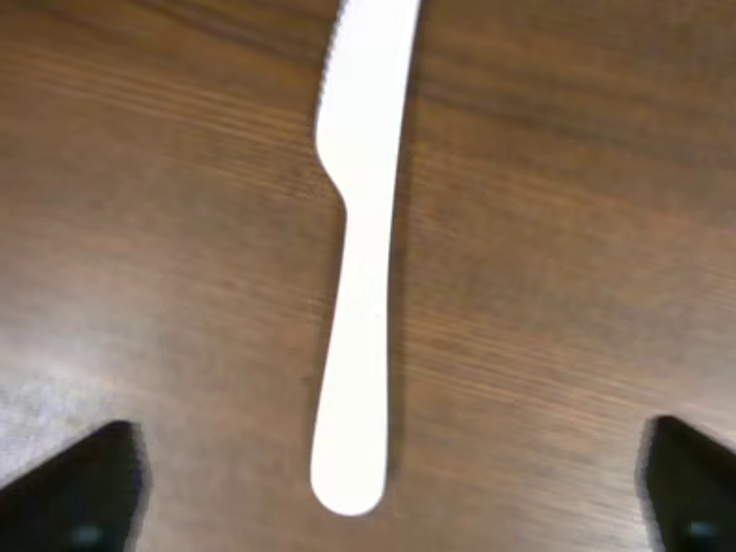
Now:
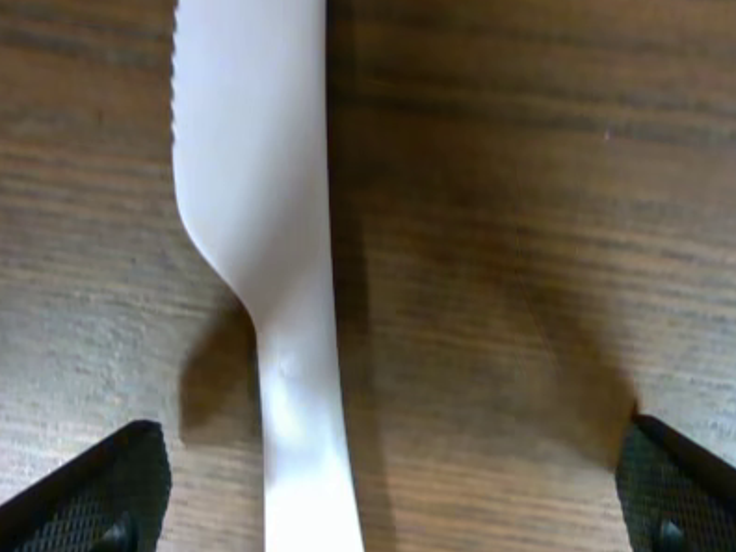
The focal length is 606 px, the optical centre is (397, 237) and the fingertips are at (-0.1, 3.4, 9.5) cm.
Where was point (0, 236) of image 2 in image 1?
[202, 147]
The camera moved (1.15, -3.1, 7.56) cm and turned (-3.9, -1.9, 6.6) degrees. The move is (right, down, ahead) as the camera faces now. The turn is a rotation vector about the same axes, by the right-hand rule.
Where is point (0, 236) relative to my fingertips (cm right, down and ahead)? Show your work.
Match in image 1: (202, 147)
Lens distortion: small
Without the rotation = (202, 147) rotated by (3.9, 1.9, -6.6) degrees = (210, 128)
Parallax in x = 210 - 0 = 210 px
Pixels from centre = 210 - 397 = -187 px
Depth = (focal length * move right - pixels from centre * move ahead) / parallax = (606 * 1.15 - (-187) * 7.56) / 210 = (696.9 - (-1413.72)) / 210 = 2110.62 / 210 = 10.1 cm
Right of the camera = (x - centre x) * depth / focal length = (0 - 397) * 10.1 / 606 = -6.6 cm
Down from the camera = (y - centre y) * depth / focal length = (236 - 237) * 10.1 / 606 = 0.0 cm
Offset = (right, down, depth) - fingertips = (-6.6, 0.0, 10.1) - (-0.1, 3.4, 9.5) = (-6.5, -3.4, 0.6) cm
Between the fingers? no
